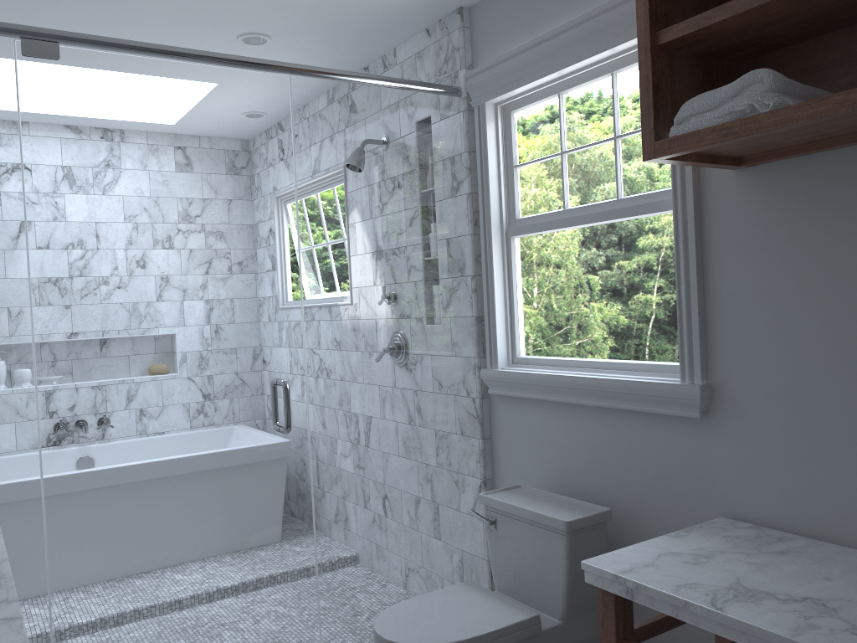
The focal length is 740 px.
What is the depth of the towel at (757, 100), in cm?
170.1
